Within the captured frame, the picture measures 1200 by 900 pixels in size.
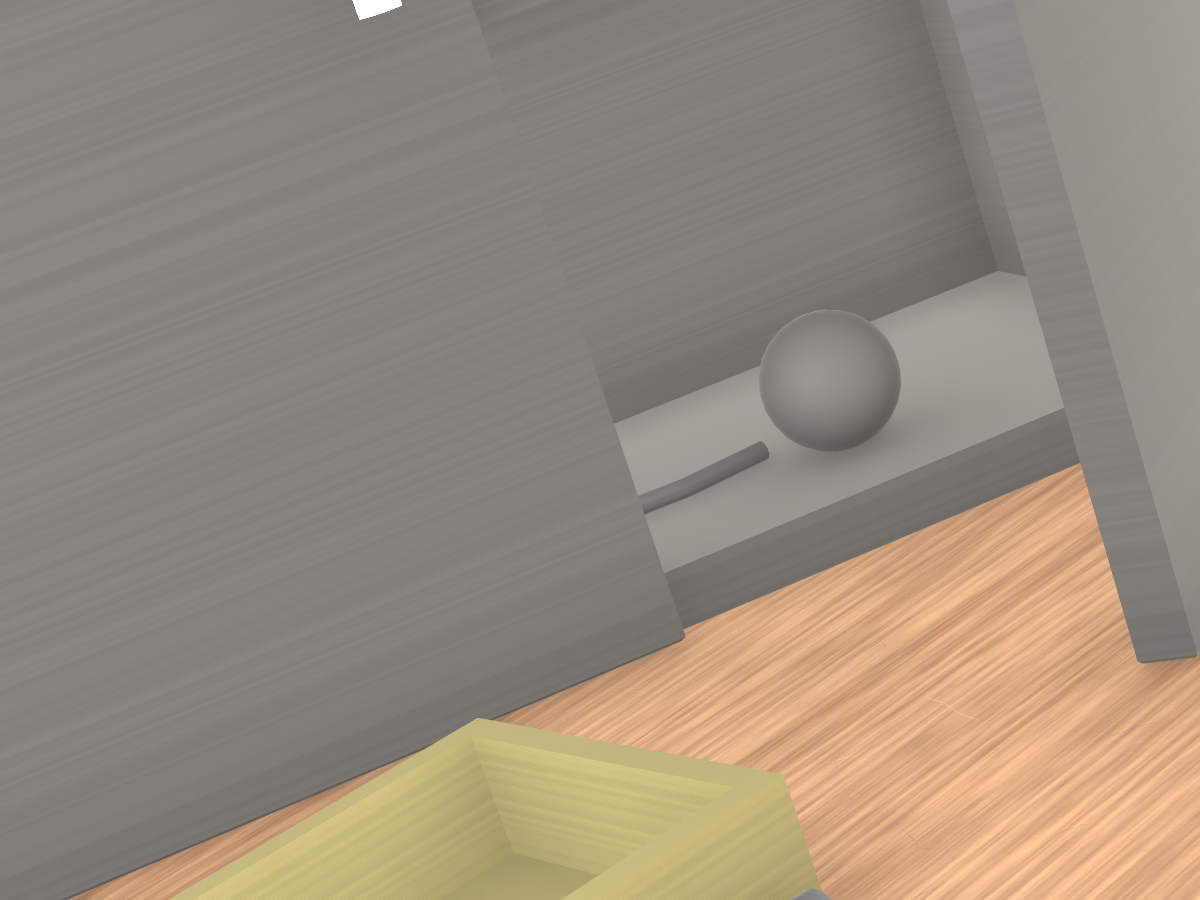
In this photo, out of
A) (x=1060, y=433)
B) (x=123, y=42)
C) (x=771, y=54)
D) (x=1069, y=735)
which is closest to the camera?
(x=1069, y=735)

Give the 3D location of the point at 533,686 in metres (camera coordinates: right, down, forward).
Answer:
(-0.018, 0.064, 0.669)

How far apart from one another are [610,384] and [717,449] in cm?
8.5

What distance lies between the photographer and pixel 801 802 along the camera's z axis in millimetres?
557

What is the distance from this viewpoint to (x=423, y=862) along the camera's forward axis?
0.561 meters

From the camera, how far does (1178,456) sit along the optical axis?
1.864 feet

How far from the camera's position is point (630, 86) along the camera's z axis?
2.805ft

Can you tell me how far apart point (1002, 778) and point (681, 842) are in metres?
0.095

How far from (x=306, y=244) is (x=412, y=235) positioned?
2.8 cm

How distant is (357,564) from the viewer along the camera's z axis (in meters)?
0.650

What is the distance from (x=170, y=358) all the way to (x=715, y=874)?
0.740 ft

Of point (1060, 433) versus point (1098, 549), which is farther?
point (1060, 433)

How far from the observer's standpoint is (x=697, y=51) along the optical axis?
860 millimetres

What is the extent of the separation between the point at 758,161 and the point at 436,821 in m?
0.374

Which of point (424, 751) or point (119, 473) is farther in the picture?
point (119, 473)

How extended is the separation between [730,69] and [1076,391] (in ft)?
1.134

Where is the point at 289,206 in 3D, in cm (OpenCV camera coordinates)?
(-7.9, -6.2, 63.1)

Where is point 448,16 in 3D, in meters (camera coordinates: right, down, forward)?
(-0.039, -0.111, 0.634)

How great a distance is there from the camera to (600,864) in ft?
1.789

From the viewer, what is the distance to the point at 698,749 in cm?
60.7

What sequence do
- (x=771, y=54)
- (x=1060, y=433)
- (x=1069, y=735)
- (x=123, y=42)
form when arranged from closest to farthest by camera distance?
(x=1069, y=735) → (x=123, y=42) → (x=1060, y=433) → (x=771, y=54)

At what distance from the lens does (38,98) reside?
1.999 ft

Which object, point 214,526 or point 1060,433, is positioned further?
point 1060,433
